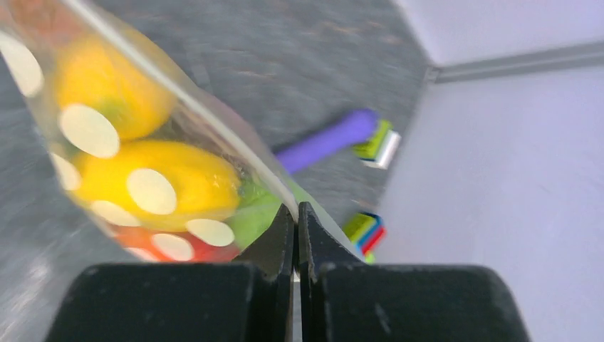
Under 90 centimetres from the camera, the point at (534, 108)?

Yes

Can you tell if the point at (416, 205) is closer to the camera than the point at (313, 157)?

No

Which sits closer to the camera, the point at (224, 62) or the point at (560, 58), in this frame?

The point at (224, 62)

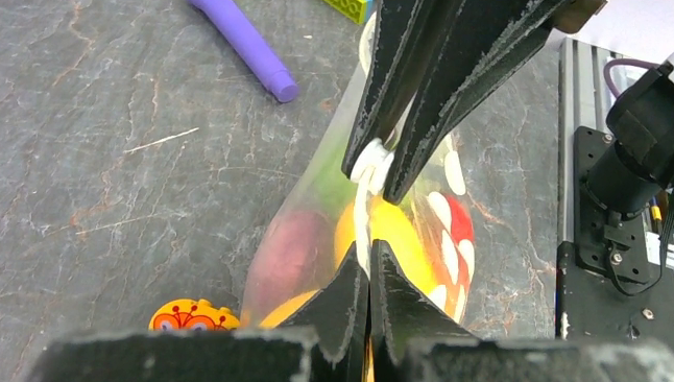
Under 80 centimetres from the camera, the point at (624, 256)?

Yes

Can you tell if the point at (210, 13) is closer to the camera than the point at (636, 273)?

No

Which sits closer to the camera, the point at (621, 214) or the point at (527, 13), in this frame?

The point at (527, 13)

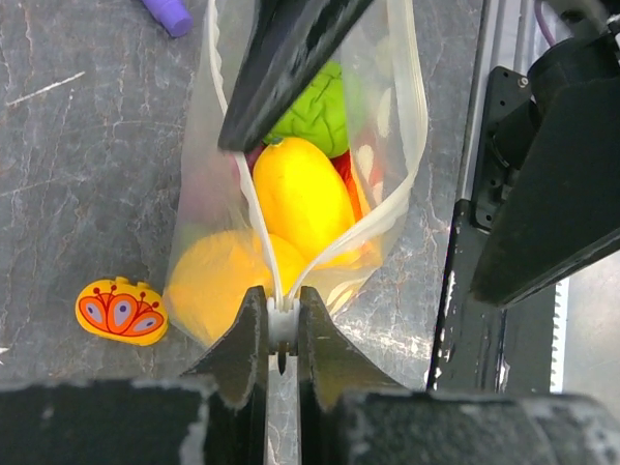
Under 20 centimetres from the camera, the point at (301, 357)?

Yes

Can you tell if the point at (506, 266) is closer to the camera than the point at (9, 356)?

Yes

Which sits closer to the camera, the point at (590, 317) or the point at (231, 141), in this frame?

The point at (231, 141)

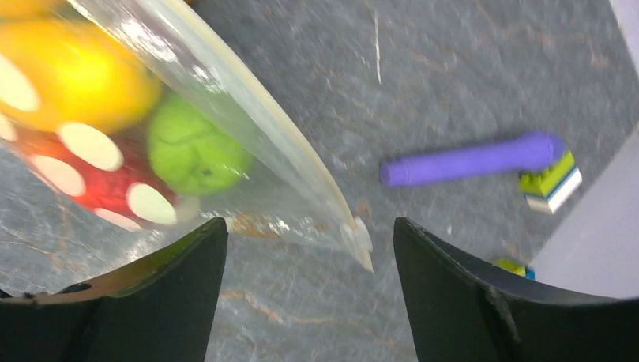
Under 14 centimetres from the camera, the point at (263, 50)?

No

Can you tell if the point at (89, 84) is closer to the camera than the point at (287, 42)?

Yes

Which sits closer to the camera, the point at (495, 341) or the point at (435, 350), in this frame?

The point at (495, 341)

